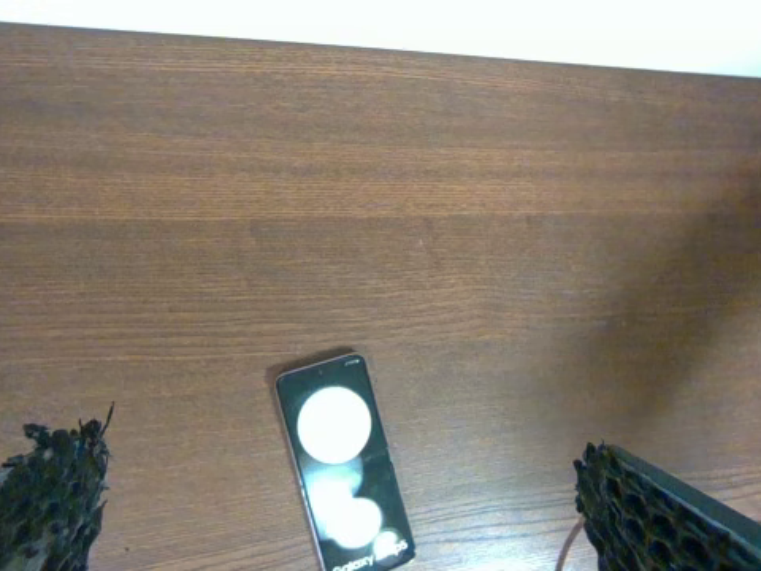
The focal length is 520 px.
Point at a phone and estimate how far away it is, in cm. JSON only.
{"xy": [354, 502], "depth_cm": 38.6}
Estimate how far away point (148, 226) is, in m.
0.38
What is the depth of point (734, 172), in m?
0.53
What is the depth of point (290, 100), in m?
0.42
